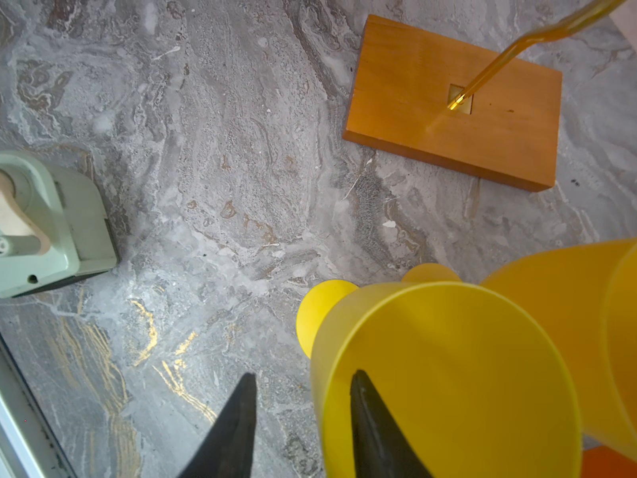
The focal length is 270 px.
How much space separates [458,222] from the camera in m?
0.279

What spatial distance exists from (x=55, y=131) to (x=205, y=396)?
26.4cm

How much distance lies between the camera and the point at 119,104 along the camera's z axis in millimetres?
242

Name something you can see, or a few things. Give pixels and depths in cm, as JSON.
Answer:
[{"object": "marble table", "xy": [224, 145], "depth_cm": 25.3}, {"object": "mint-green crank sharpener", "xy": [38, 224], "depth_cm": 15.9}]

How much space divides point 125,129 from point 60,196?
0.094m

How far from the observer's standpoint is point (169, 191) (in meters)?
0.240

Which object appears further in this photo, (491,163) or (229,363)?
(491,163)

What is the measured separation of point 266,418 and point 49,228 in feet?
0.691

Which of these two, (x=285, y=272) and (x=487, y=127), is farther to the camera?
(x=487, y=127)

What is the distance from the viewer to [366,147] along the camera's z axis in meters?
0.274

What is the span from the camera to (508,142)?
0.903 feet

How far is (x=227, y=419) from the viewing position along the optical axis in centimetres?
7.2

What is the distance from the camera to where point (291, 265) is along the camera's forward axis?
0.249 meters

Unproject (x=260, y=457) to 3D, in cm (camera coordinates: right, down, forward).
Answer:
(-5.0, 17.3, 22.6)

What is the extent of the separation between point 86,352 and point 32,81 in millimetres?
241

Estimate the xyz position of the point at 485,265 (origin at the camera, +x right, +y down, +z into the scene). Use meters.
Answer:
(0.166, 0.024, 0.277)

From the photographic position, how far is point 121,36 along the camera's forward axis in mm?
250
